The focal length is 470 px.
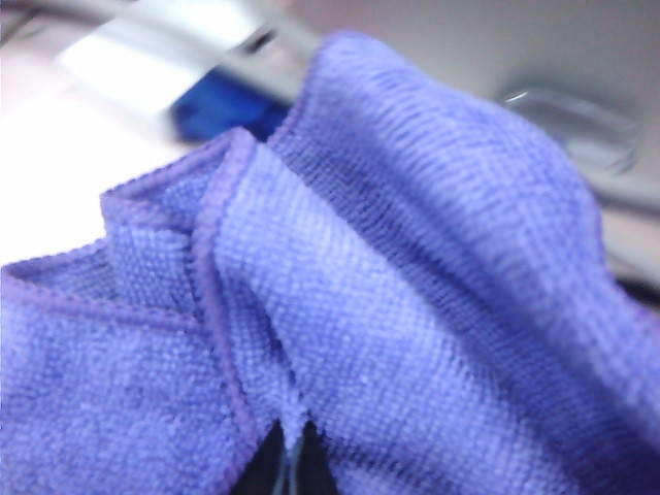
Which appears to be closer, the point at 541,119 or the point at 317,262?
the point at 317,262

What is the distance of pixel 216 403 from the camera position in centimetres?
9.7

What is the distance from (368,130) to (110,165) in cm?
7.7

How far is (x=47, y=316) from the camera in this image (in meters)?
0.101

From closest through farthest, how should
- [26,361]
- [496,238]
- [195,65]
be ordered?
[496,238] < [26,361] < [195,65]

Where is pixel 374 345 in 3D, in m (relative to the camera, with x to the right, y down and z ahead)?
(0.007, 0.018, 0.083)

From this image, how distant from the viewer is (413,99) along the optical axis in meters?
0.091

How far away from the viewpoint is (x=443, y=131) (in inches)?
3.44

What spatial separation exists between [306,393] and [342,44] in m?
0.071

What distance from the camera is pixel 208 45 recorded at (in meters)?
0.134

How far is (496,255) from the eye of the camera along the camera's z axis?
81 mm

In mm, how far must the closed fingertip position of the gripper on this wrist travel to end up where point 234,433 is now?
12

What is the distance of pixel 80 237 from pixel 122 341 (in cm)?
3.4

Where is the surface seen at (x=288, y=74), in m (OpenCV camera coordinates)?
(-0.014, -0.049, 0.135)

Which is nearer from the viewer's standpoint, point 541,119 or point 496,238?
point 496,238

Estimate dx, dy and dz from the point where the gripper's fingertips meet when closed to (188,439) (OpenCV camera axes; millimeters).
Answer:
(-22, 3, 2)

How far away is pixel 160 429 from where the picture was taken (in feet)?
0.323

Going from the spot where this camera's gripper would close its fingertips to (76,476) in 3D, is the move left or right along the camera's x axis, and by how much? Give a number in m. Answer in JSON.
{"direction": "left", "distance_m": 0.044}

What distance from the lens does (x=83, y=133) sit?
133mm

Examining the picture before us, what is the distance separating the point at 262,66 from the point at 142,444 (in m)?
0.101

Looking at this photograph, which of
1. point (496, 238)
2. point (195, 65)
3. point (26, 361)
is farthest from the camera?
point (195, 65)

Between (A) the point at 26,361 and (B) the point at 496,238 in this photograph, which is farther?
(A) the point at 26,361

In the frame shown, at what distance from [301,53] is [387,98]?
5.6cm

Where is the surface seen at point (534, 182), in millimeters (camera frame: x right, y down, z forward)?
(35, -11, 83)

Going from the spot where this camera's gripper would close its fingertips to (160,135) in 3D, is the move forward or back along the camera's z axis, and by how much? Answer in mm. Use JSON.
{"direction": "forward", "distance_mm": 39}

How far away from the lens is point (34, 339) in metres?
0.101
